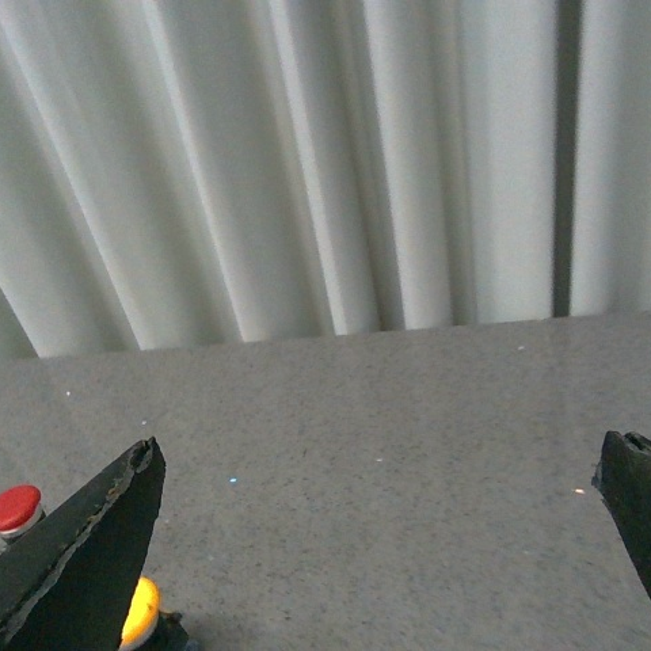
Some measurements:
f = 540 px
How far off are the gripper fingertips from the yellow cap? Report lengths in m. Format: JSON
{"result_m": 0.240}
